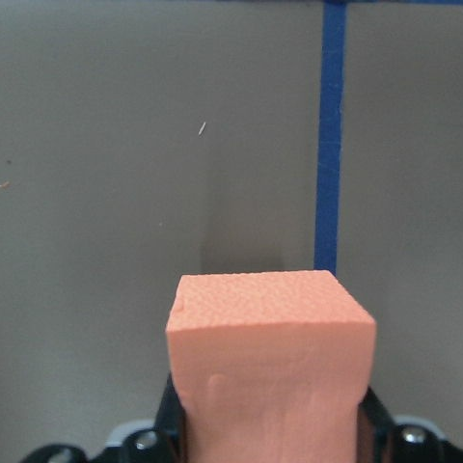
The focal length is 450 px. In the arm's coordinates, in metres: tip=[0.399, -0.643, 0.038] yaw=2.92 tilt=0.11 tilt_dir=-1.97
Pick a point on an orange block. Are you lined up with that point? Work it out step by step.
Orange block: pixel (272, 349)
Going straight down, the gripper lands at: (264, 394)
Error right in the picture: about 0.001 m
Error up in the picture: about 0.024 m
Picture right, in the arm's axes = (cos(yaw), sin(yaw)) = (cos(2.92), sin(2.92)) = (-0.976, 0.220)
Picture up, in the arm's axes = (-sin(yaw), cos(yaw)) = (-0.220, -0.976)
Move = error right * picture right + error up * picture up = 0.001 * (-0.976, 0.220) + 0.024 * (-0.220, -0.976) = (-0.006, -0.023) m
New position = tip + move = (0.399, -0.643) + (-0.006, -0.023) = (0.393, -0.666) m
Length of the move = sqrt((-0.006)^2 + (-0.023)^2) = 0.024 m
Lined up (within 0.02 m)? 0.024 >= 0.02, so no
